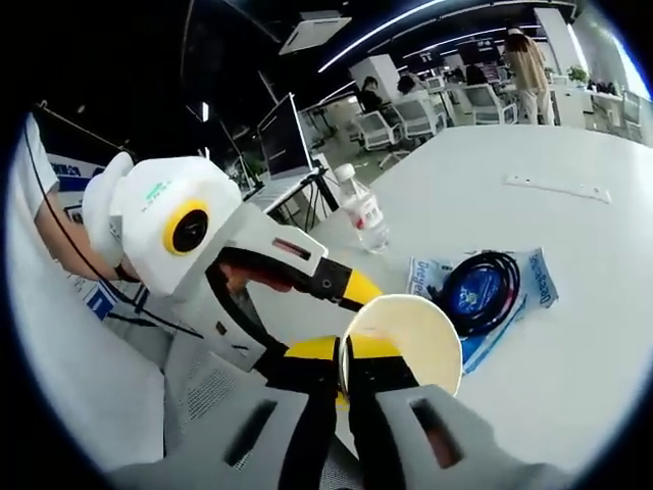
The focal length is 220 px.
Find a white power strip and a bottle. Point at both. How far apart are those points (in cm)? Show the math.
White power strip: at (517, 181), depth ≈ 35.6 cm
Bottle: at (359, 203), depth ≈ 35.2 cm
Gap in the image plane ≈ 38.9 cm
Depth gap = 35.6 − 35.2 = 0.4 cm
Straight-line distance = √(gap in the image plane² + depth gap²) = √(38.9² + 0.4²) = 38.9 cm
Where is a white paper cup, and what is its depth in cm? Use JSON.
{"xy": [406, 321], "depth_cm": 11.3}
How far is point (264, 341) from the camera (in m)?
0.109
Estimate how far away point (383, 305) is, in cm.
11.1
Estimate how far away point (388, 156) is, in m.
3.232
